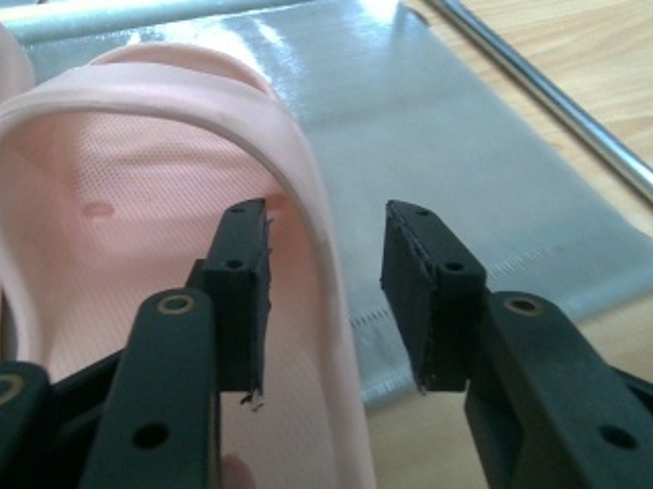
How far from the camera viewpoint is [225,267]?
0.079m

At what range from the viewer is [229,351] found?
0.081 meters

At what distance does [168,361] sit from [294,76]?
0.213 meters

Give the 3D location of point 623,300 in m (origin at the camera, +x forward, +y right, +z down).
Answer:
(0.183, 0.118, 0.022)

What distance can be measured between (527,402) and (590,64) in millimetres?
294

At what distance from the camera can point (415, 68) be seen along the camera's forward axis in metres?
0.258

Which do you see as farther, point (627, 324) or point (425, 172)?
point (425, 172)

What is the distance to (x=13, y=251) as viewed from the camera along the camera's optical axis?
0.378 feet

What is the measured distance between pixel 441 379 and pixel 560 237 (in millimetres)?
138

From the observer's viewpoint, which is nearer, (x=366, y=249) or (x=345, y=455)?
(x=345, y=455)

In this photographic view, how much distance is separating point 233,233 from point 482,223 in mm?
136

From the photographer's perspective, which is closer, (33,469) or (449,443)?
(33,469)

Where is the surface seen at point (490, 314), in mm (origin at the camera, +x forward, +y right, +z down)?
(74, 27, 11)

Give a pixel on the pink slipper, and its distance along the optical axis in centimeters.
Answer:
[172, 184], 16.2 centimeters

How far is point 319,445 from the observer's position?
126 mm

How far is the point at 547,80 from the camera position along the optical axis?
0.256 metres

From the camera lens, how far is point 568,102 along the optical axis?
24.4 cm

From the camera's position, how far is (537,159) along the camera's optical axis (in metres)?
0.223
